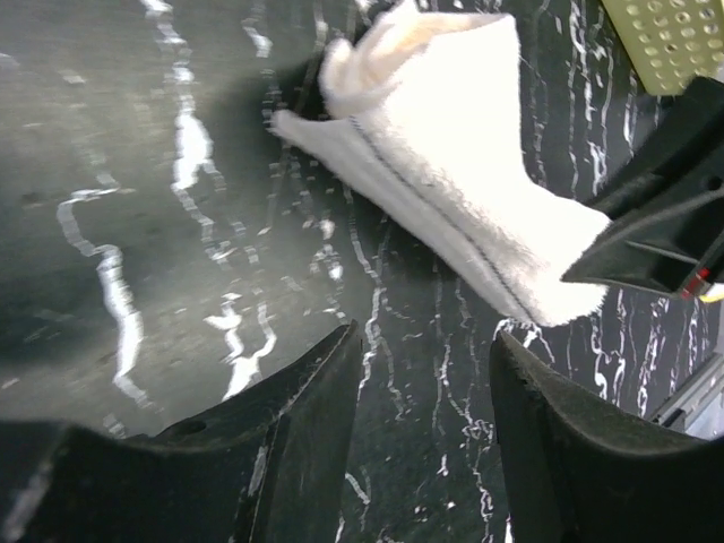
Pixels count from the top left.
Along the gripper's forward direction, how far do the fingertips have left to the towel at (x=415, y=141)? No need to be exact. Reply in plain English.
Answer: The forward offset of the towel from the gripper's fingertips along the approach axis is 6 centimeters.
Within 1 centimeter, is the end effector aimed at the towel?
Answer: no
